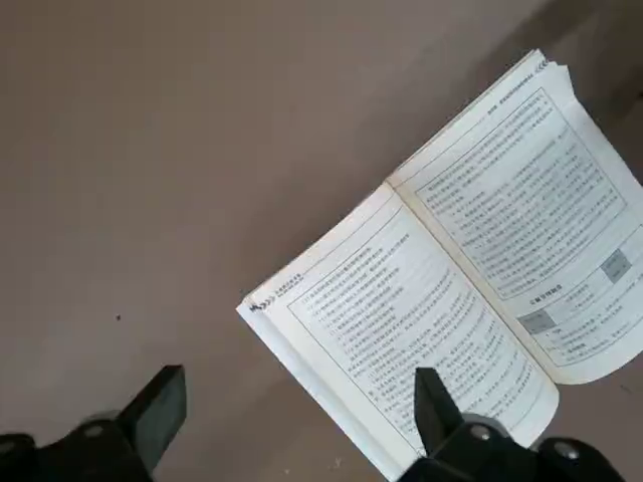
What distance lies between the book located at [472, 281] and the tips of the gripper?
214mm.
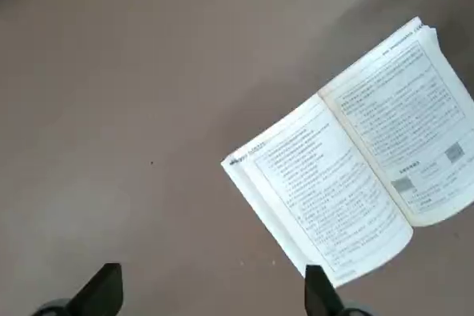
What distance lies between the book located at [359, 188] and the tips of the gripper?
306mm.
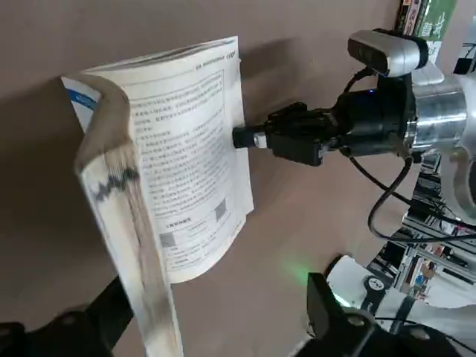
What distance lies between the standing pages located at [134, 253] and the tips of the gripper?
63mm.
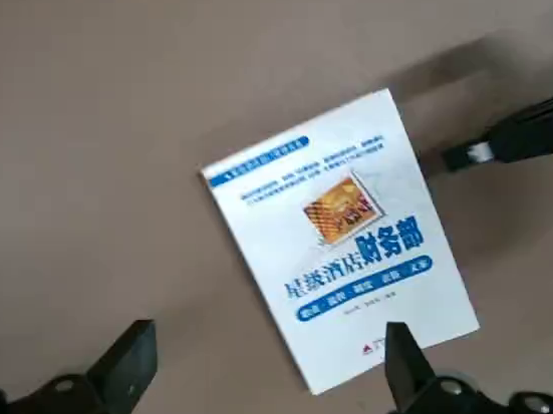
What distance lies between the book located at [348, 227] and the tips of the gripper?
203mm.
